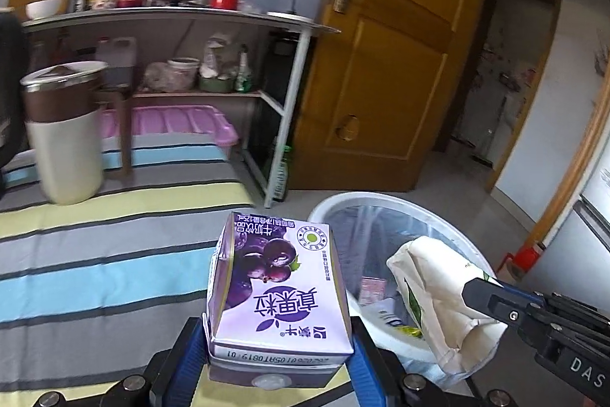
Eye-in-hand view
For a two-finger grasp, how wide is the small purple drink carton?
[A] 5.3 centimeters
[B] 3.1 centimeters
A
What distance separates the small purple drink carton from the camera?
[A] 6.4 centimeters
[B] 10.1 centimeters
B
